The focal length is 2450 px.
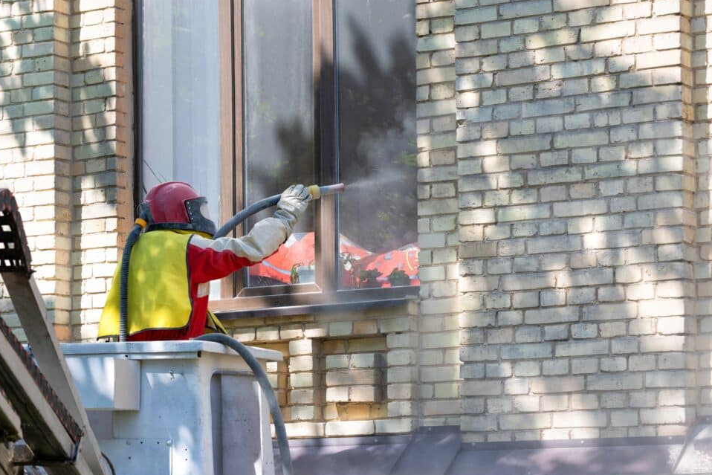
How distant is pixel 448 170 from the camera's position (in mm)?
13382

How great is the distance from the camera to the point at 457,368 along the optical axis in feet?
43.2

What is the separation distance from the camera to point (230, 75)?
15049mm

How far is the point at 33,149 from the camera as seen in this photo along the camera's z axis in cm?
1538

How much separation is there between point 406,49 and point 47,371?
22.8 ft

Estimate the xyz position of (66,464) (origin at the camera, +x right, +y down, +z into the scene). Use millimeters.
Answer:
(-834, 653, 7060)

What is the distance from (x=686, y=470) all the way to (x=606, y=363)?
0.87m

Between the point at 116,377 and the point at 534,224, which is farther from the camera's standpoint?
the point at 534,224

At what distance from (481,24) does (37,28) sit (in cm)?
374

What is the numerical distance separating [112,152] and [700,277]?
4611 millimetres

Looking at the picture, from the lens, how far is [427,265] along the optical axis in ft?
44.0

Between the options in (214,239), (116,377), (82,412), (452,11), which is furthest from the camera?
(452,11)

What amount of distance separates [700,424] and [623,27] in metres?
2.02

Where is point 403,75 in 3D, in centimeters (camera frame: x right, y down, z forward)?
(27, -93, 1405)

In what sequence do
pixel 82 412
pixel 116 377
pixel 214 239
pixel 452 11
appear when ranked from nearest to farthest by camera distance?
1. pixel 82 412
2. pixel 116 377
3. pixel 214 239
4. pixel 452 11

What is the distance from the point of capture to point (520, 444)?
1238 cm

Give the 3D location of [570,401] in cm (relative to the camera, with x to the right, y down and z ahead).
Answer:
(107, 81, 1217)

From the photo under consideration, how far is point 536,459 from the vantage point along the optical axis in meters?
12.1

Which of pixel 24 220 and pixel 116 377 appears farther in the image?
pixel 24 220

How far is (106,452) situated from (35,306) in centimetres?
274

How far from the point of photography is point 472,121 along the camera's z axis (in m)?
12.9

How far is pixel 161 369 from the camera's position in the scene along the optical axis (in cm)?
977

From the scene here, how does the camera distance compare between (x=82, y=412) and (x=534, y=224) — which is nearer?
(x=82, y=412)
